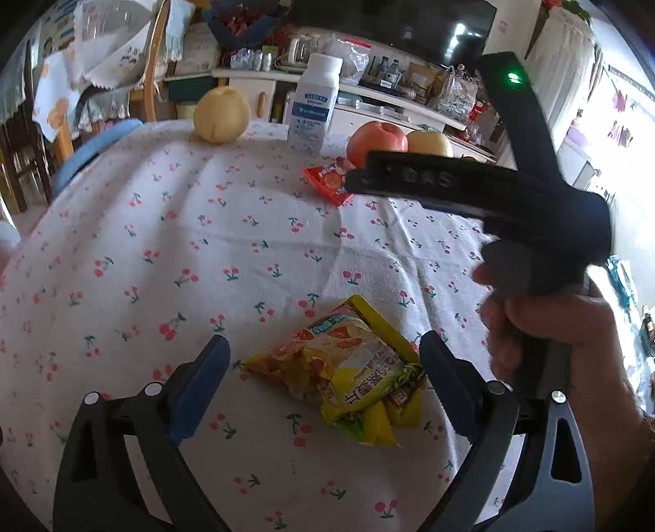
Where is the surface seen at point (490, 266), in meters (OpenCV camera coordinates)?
(0.094, -0.001, 0.119)

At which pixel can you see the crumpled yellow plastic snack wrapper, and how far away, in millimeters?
(348,368), 99 millimeters

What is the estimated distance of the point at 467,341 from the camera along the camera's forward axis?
16.3 cm

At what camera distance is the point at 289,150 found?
29.7 cm

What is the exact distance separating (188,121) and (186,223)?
0.29 meters

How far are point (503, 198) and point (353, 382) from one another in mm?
95

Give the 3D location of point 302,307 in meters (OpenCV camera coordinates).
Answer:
(-0.013, 0.025, 0.155)

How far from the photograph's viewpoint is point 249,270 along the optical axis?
0.539ft

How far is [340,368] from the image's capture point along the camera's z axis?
99 millimetres

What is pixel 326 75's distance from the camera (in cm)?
22.5

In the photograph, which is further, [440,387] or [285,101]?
[285,101]

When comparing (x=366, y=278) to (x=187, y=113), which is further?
(x=187, y=113)

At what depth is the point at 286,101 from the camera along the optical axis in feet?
3.40

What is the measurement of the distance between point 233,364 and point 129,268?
0.10 metres

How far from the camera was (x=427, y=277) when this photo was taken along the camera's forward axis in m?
0.20

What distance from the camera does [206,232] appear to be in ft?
0.58

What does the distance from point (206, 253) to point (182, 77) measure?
1415 mm

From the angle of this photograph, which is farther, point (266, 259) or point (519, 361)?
point (266, 259)
